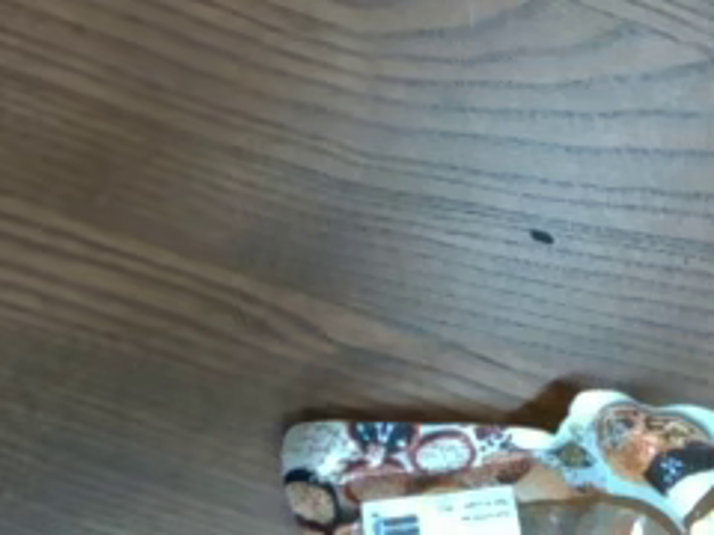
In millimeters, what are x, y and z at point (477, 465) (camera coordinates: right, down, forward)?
(39, 64, 309)

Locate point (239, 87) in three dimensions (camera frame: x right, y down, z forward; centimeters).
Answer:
(-3.8, -5.9, 32.5)

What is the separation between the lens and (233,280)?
330mm

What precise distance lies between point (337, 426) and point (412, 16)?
0.138m

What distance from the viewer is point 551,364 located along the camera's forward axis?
0.335 meters

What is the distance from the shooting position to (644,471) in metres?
0.312

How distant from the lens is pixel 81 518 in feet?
1.105

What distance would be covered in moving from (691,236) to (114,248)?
19.8cm

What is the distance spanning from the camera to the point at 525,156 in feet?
1.078

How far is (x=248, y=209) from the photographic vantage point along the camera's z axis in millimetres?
328

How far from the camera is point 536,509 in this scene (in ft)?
1.004

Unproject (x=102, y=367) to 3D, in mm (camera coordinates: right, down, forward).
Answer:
(-85, 34, 332)

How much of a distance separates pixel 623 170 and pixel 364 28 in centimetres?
10.1

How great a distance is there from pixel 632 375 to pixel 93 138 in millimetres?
201

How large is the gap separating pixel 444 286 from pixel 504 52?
8.2cm

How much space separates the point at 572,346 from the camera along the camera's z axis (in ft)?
1.098

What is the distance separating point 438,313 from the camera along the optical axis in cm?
33.3

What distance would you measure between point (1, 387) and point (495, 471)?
6.59 inches
